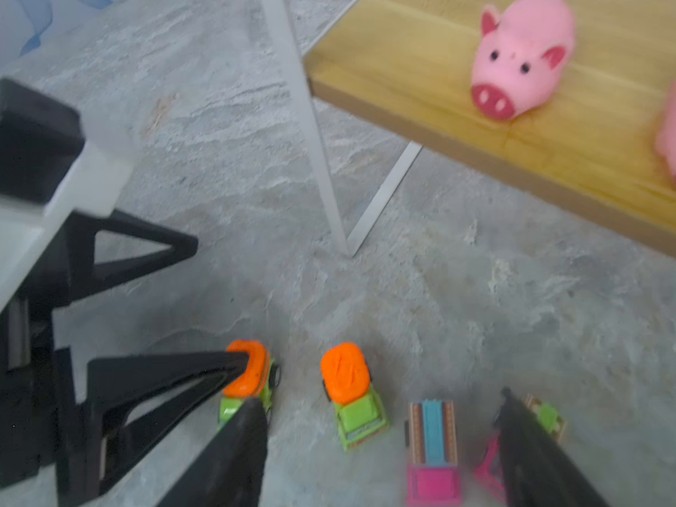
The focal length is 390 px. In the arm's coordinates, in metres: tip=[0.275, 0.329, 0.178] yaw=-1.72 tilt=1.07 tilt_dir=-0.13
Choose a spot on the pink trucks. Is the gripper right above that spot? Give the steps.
Pink trucks: at (432, 444)
Where the gripper would land: (387, 457)
Gap right in the picture ≈ 0.024 m
Gap up in the picture ≈ 0.004 m
Picture right, in the arm's axes = (cos(yaw), sin(yaw)) = (cos(-1.72), sin(-1.72)) = (-0.149, -0.989)
Picture up, in the arm's axes = (-sin(yaw), cos(yaw)) = (0.989, -0.149)
Move = gap right × picture right + gap up × picture up = 0.024 × (-0.149, -0.989) + 0.004 × (0.989, -0.149) = (0.000, -0.024) m
New position = tip + move = (0.275, 0.329) + (0.000, -0.024) = (0.275, 0.305) m
Length of the move = √(0.000² + (-0.024)²) = 0.024 m
Lined up (within 0.02 m)? 0.024 ≥ 0.02, so no
